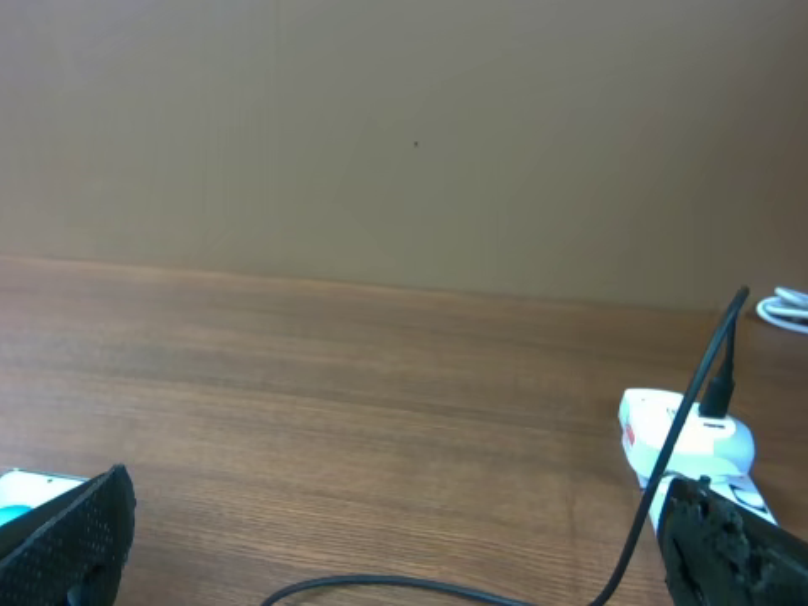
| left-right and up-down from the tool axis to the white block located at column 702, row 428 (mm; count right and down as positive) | +182, +134 |
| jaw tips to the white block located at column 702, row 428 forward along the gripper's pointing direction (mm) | 196 |
